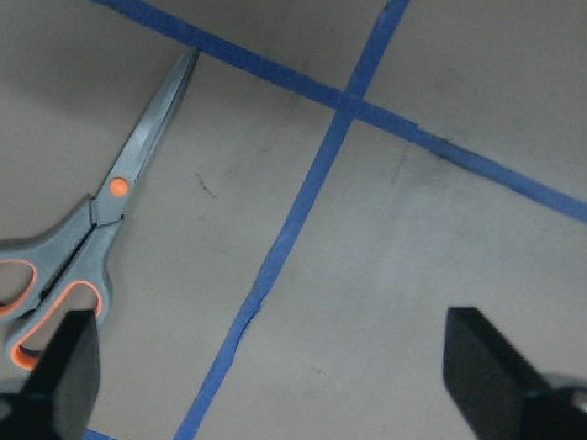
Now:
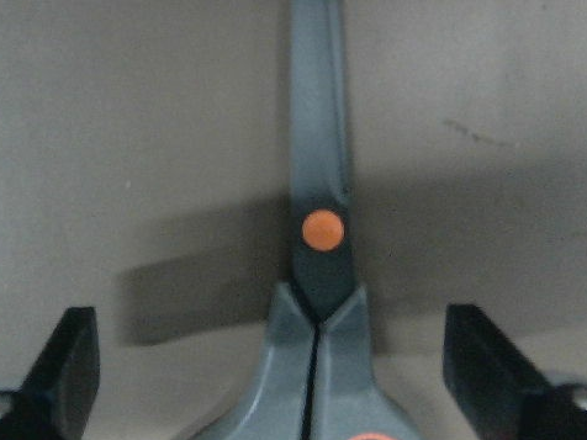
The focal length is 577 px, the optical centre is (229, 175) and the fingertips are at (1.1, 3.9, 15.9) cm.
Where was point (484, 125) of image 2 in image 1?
[210, 184]
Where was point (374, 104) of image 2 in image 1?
[170, 149]
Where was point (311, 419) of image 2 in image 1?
[67, 262]
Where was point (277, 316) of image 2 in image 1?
[78, 212]
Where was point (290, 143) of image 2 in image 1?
[126, 144]
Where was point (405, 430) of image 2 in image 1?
[104, 290]
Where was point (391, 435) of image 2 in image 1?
[98, 289]
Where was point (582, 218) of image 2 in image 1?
[228, 246]
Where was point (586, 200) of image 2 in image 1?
[233, 238]
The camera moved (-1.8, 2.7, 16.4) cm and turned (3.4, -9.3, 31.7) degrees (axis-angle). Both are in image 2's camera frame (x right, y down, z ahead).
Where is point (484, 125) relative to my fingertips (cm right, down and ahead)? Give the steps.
Match in image 1: (210, 184)
Lens distortion: small
Without the rotation = (210, 184) rotated by (-3.4, 9.3, -31.7) degrees = (316, 200)
Shift in x = 316 - 484 = -168 px
Pixels from centre = 316 - 229 = 87 px
Depth = (focal length × move right - pixels from centre × move ahead) / shift = (577 × (-1.8) - 87 × 16.4) / (-168) = (-1038.6 - 1426.8) / (-168) = -2465.4 / (-168) = 14.7 cm
Right of the camera = (x - centre x) × depth / focal length = (484 - 229) × 14.7 / 577 = 6.5 cm
Down from the camera = (y - centre y) × depth / focal length = (125 - 175) × 14.7 / 577 = -1.3 cm
Offset = (right, down, depth) - fingertips = (6.5, -1.3, 14.7) - (1.1, 3.9, 15.9) = (5.4, -5.2, -1.2) cm
Between the fingers? no
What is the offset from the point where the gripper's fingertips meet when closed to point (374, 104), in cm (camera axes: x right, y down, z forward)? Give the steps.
Match in image 1: (170, 149)
Lens distortion: small
Without the rotation = (170, 149) rotated by (-3.4, 9.3, -31.7) degrees = (264, 191)
Shift in x = 264 - 374 = -110 px
Pixels from centre = 264 - 229 = 35 px
Depth = (focal length × move right - pixels from centre × move ahead) / shift = (577 × (-1.8) - 35 × 16.4) / (-110) = (-1038.6 - 574) / (-110) = -1612.6 / (-110) = 14.7 cm
Right of the camera = (x - centre x) × depth / focal length = (374 - 229) × 14.7 / 577 = 3.7 cm
Down from the camera = (y - centre y) × depth / focal length = (104 - 175) × 14.7 / 577 = -1.8 cm
Offset = (right, down, depth) - fingertips = (3.7, -1.8, 14.7) - (1.1, 3.9, 15.9) = (2.6, -5.7, -1.2) cm
Between the fingers? no
